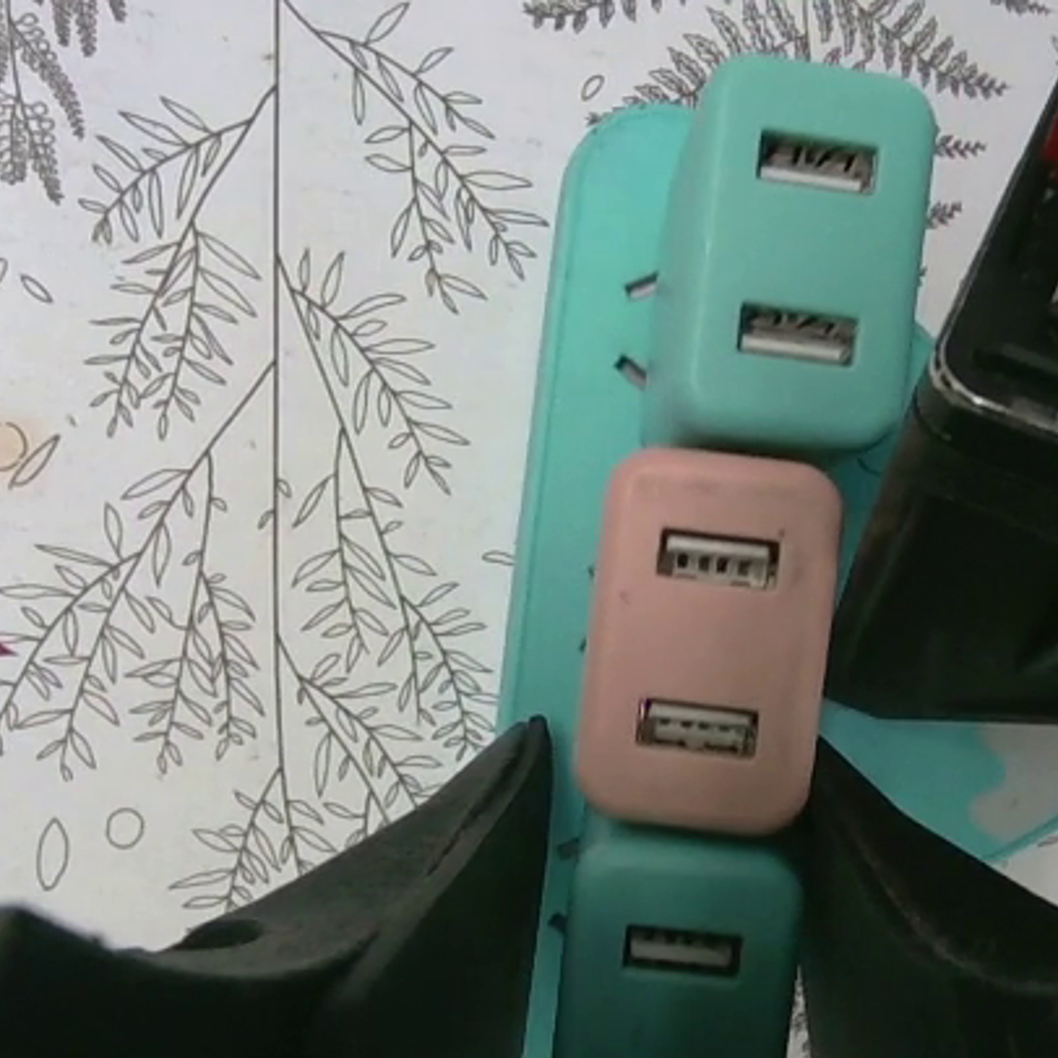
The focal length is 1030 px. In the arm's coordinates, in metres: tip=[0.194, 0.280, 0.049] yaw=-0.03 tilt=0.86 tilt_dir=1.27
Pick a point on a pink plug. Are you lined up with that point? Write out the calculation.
Pink plug: pixel (707, 639)
Going straight down, the gripper lands at: (665, 753)
Error right in the image ≈ -0.006 m (as if seen from straight overhead; perspective puts the point's pixel right of the landing spot)
Error up in the image ≈ 0.019 m
Image right, in the arm's axes = (cos(yaw), sin(yaw)) = (cos(-0.03), sin(-0.03)) = (1.000, -0.030)
Image up, in the arm's axes = (-sin(yaw), cos(yaw)) = (0.030, 1.000)
Move = error right * image right + error up * image up = -0.006 * (1.000, -0.030) + 0.019 * (0.030, 1.000) = (-0.005, 0.019) m
Target = tip + move = (0.194, 0.280) + (-0.005, 0.019) = (0.189, 0.299) m
Distance to move = sqrt((-0.005)^2 + 0.019^2) = 0.01965 m
Lined up (within 0.02 m)? 0.01965 < 0.02, so yes
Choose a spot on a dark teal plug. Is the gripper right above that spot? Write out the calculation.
Dark teal plug: pixel (668, 1030)
Going straight down, the gripper lands at: (665, 753)
Error right in the image ≈ -0.009 m
Error up in the image ≈ -0.025 m
Image right, in the arm's axes = (cos(yaw), sin(yaw)) = (cos(-0.03), sin(-0.03)) = (1.000, -0.030)
Image up, in the arm's axes = (-sin(yaw), cos(yaw)) = (0.030, 1.000)
Move = error right * image right + error up * image up = -0.009 * (1.000, -0.030) + (-0.025) * (0.030, 1.000) = (-0.010, -0.025) m
Target = tip + move = (0.194, 0.280) + (-0.010, -0.025) = (0.184, 0.255) m
Distance to move = sqrt((-0.010)^2 + (-0.025)^2) = 0.027 m
Lined up (within 0.02 m)? 0.027 >= 0.02, so no
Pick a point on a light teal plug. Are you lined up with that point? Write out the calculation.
Light teal plug: pixel (790, 248)
Going straight down, the gripper lands at: (665, 753)
Error right in the image ≈ 0.001 m
Error up in the image ≈ 0.060 m
Image right, in the arm's axes = (cos(yaw), sin(yaw)) = (cos(-0.03), sin(-0.03)) = (1.000, -0.030)
Image up, in the arm's axes = (-sin(yaw), cos(yaw)) = (0.030, 1.000)
Move = error right * image right + error up * image up = 0.001 * (1.000, -0.030) + 0.060 * (0.030, 1.000) = (0.003, 0.060) m
Target = tip + move = (0.194, 0.280) + (0.003, 0.060) = (0.197, 0.340) m
Distance to move = sqrt(0.003^2 + 0.060^2) = 0.060 m
Lined up (within 0.02 m)? 0.060 >= 0.02, so no
